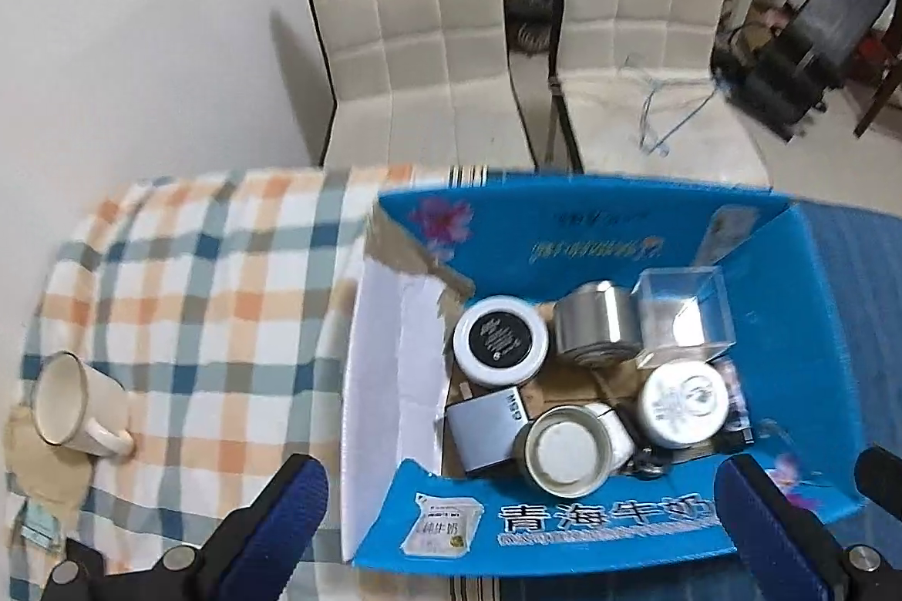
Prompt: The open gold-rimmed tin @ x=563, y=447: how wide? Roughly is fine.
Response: To grasp the open gold-rimmed tin @ x=563, y=447, the gripper must open about 6 centimeters.

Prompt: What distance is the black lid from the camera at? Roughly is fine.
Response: From where the picture was taken, the black lid is about 34 centimeters away.

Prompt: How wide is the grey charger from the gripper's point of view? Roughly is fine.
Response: For the grey charger, the width is 5 centimeters.

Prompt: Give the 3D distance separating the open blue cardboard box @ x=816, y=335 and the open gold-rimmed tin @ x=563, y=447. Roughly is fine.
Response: A straight line from the open blue cardboard box to the open gold-rimmed tin @ x=563, y=447 would be 19 centimeters long.

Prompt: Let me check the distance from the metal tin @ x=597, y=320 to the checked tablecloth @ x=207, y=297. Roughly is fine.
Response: Going straight from the metal tin @ x=597, y=320 to the checked tablecloth covers 34 centimeters.

